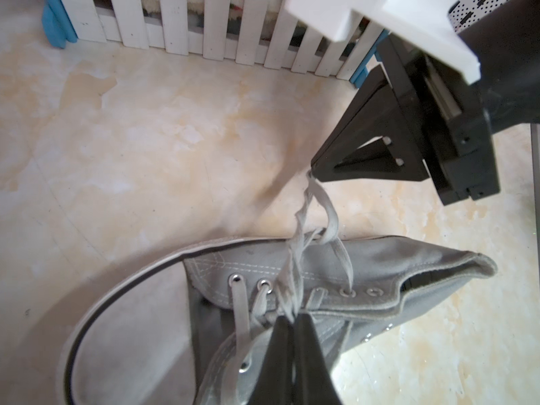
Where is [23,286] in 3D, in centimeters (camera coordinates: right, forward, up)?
(-13.5, 13.9, -4.3)

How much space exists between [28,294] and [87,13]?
18.5cm

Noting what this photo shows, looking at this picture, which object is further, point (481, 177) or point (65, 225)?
point (65, 225)

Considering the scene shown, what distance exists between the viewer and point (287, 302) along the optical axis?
10.1cm

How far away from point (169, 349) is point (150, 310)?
0.020 meters

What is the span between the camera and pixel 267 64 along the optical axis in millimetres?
244

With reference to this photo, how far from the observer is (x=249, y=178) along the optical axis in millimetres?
198

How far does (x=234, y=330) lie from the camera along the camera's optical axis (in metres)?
0.123

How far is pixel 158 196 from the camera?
0.569 ft

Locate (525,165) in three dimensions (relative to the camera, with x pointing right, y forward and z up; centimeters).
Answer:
(43.8, 34.8, 6.0)

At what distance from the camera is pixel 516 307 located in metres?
0.237

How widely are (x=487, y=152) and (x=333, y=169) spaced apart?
0.093 meters

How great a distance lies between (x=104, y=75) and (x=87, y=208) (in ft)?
0.346

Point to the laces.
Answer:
(314, 206)

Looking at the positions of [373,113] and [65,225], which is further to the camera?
[65,225]

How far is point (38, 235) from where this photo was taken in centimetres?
14.9

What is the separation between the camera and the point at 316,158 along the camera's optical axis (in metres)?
0.178

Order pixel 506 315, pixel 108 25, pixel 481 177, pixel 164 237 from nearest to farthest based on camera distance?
pixel 481 177 < pixel 164 237 < pixel 108 25 < pixel 506 315
